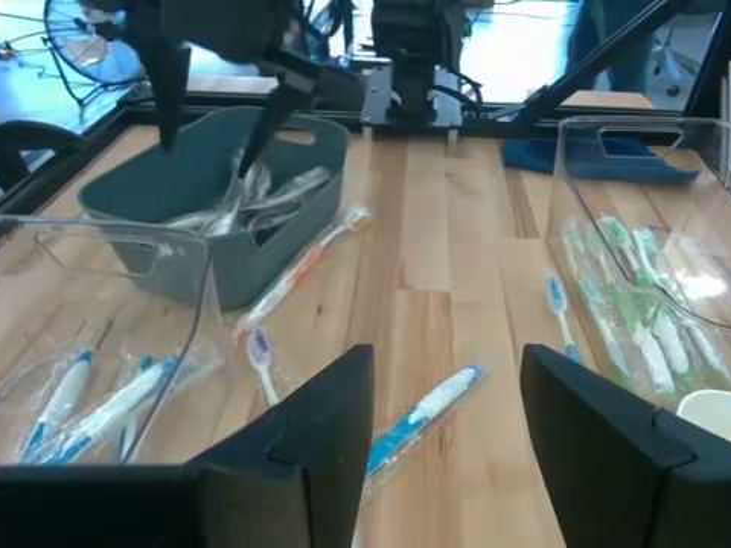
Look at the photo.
Give an estimate of the distance between the spot at pixel (655,280) and the loose light blue toothbrush located at (424,411). Measure in millimeters. Number only.
=> 240
Which is closer to the camera if you compare the spot at pixel (11,443) and the spot at pixel (46,67)?
=> spot at pixel (11,443)
ok so the spot at pixel (501,495) and the spot at pixel (341,481), which one is further away from the camera in this shot
=> spot at pixel (501,495)
What's the range from the camera to the loose light blue toothbrush located at (424,411) in millimeters? Number only.
=> 309
The spot at pixel (655,280) — depth in millimeters? Number only.
=> 395
Give me the depth of the spot at pixel (702,137). Measure in millimeters. Number only.
=> 560
Tell me the distance between the spot at pixel (501,495) and the spot at pixel (702,137). Measure in millimeters. Number only.
=> 528
What's the depth of the spot at pixel (587,454) in this frame in millimeters? Number only.
=> 73
